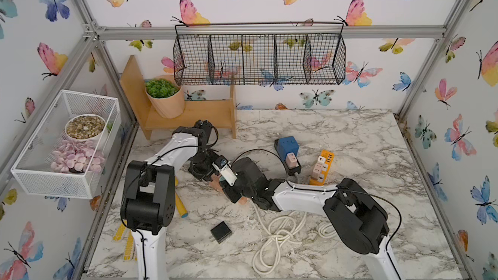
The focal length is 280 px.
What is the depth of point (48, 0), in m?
0.783
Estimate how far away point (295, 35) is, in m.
0.941
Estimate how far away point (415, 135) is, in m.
1.178
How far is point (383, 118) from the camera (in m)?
1.217
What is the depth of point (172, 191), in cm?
57.7
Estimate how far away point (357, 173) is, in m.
1.046
